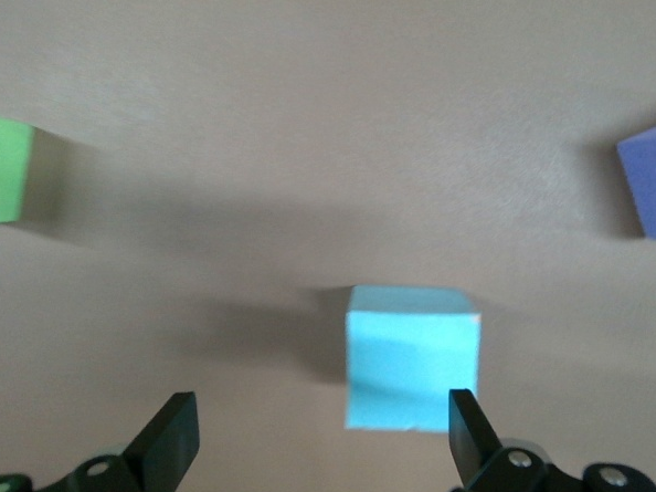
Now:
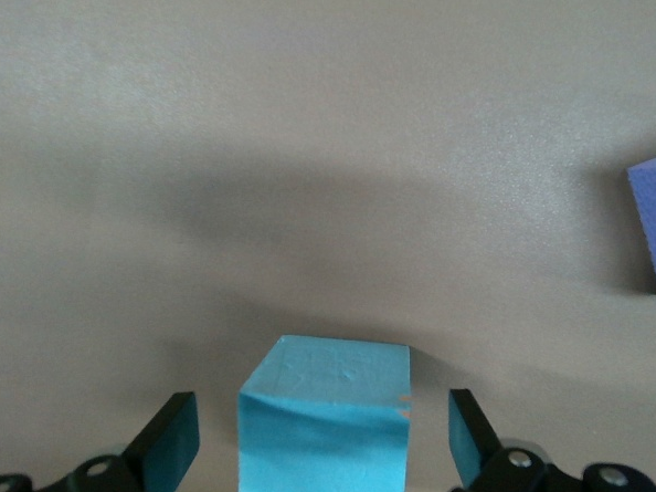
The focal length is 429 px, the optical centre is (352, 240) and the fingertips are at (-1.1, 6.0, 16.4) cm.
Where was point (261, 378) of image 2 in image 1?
[361, 306]
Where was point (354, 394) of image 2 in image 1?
[436, 309]
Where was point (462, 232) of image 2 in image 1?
[493, 198]
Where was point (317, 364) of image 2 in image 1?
[396, 297]
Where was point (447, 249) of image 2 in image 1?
[481, 213]
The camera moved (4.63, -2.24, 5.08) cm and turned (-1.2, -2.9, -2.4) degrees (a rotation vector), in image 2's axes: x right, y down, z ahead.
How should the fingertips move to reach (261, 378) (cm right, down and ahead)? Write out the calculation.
Match in image 1: (361, 306)
Lens distortion: small
With the camera's turn undone = (361, 306) rotated by (1.2, 2.9, 2.4) degrees = (380, 298)
Disparity in x = 380 - 261 = 119 px
Pixels from centre = 380 - 352 = 28 px
Depth = (focal length · move right - pixels from centre · move ahead) / disparity = (429 · 4.63 - 28 · 5.08) / 119 = (1986.27 - 142.24) / 119 = 1844.03 / 119 = 15.5 cm
Right of the camera = (x - centre x) · depth / focal length = (261 - 352) · 15.5 / 429 = -3.3 cm
Down from the camera = (y - centre y) · depth / focal length = (378 - 240) · 15.5 / 429 = 5.0 cm
Offset = (right, down, depth) - fingertips = (-3.3, 5.0, 15.5) - (-1.1, 6.0, 16.4) = (-2.2, -1.0, -0.9) cm
Between the fingers? maybe
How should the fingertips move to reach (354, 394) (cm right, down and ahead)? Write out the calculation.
Match in image 1: (436, 309)
Lens distortion: small
With the camera's turn undone = (436, 309) rotated by (1.2, 2.9, 2.4) degrees = (456, 304)
Disparity in x = 456 - 354 = 102 px
Pixels from centre = 456 - 352 = 104 px
Depth = (focal length · move right - pixels from centre · move ahead) / disparity = (429 · 4.63 - 104 · 5.08) / 102 = (1986.27 - 528.32) / 102 = 1457.95 / 102 = 14.3 cm
Right of the camera = (x - centre x) · depth / focal length = (354 - 352) · 14.3 / 429 = 0.1 cm
Down from the camera = (y - centre y) · depth / focal length = (394 - 240) · 14.3 / 429 = 5.1 cm
Offset = (right, down, depth) - fingertips = (0.1, 5.1, 14.3) - (-1.1, 6.0, 16.4) = (1.2, -0.9, -2.1) cm
Between the fingers? maybe
